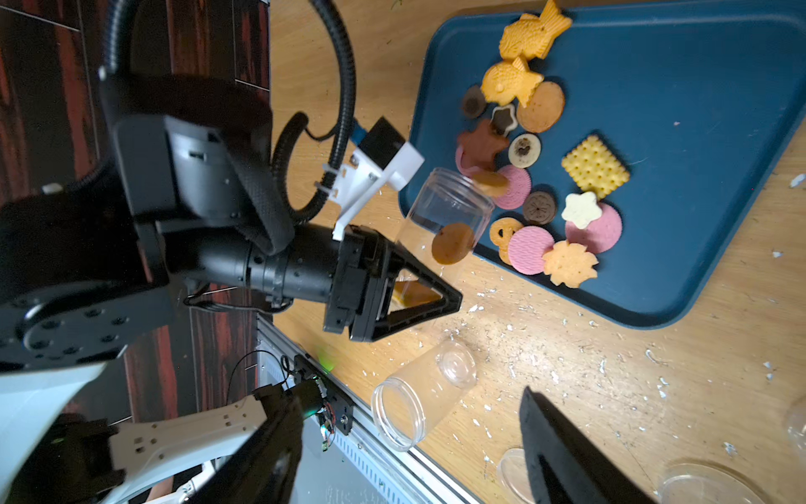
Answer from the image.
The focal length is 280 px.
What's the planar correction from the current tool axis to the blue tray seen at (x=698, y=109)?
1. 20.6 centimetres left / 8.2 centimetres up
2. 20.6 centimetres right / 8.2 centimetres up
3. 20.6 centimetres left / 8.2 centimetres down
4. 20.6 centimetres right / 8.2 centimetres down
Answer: 2.
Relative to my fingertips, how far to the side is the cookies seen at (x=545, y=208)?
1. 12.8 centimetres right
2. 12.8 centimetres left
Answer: 1.
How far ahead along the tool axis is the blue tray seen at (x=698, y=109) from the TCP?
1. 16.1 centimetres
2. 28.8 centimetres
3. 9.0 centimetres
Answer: 1.
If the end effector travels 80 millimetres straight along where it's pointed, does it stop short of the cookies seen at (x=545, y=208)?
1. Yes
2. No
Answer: 1.
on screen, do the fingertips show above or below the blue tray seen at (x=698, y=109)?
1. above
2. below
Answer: 2.
